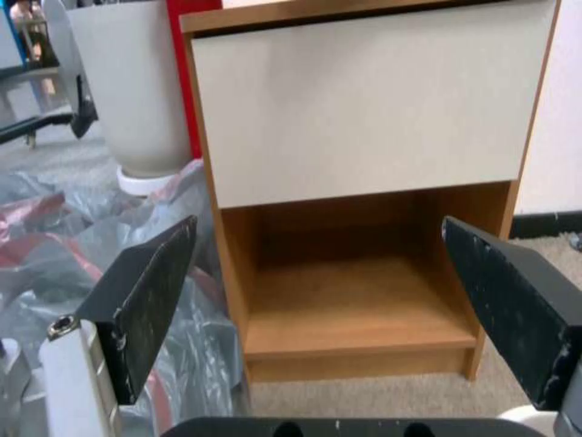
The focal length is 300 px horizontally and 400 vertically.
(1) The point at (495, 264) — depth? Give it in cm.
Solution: 9.1 cm
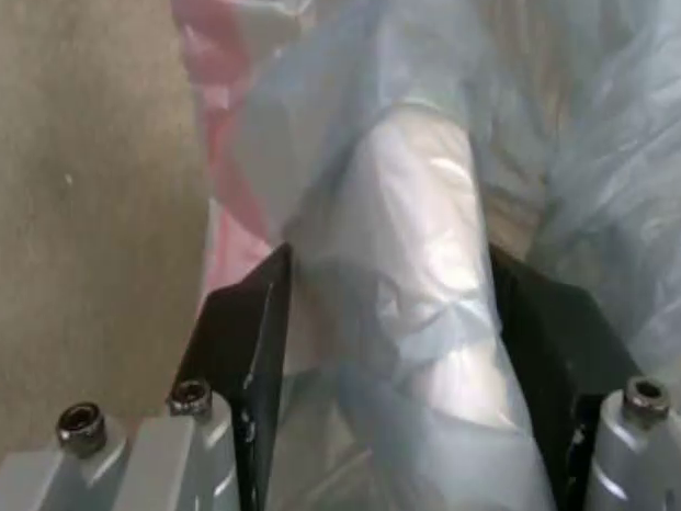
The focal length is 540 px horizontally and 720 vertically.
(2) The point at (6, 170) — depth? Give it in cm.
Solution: 32.5 cm
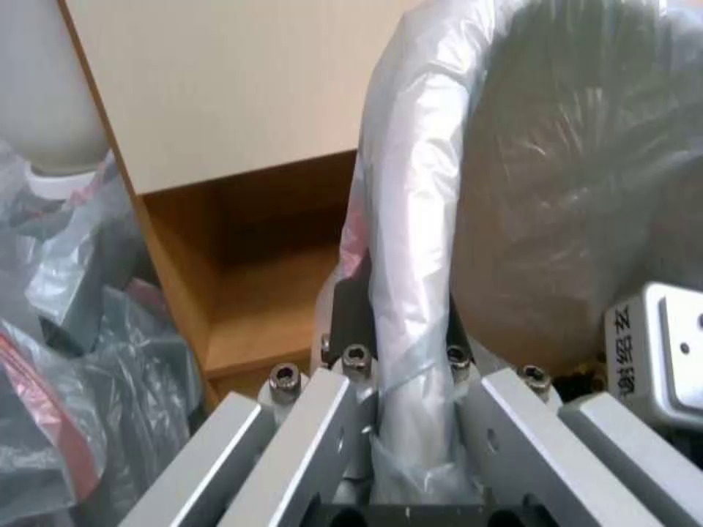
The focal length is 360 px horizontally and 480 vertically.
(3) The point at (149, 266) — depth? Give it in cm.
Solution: 53.8 cm
